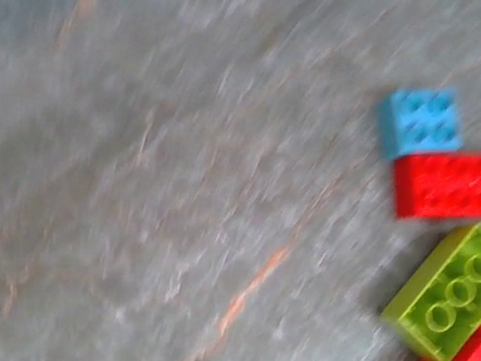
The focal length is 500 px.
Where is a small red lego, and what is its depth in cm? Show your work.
Pixel: (437, 186)
Opposite edges: (464, 154), (464, 216)
Apparent span = 216 - 154 = 62 px
Actual span ≈ 3.2 cm
Distance from the camera = focal length * actual span / apparent span = 500 * 3.2 / 62 = 25.8 cm
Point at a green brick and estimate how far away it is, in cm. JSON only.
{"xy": [471, 271], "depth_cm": 24.3}
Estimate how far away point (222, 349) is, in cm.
24.2
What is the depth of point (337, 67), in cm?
26.9
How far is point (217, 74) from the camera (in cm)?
26.1
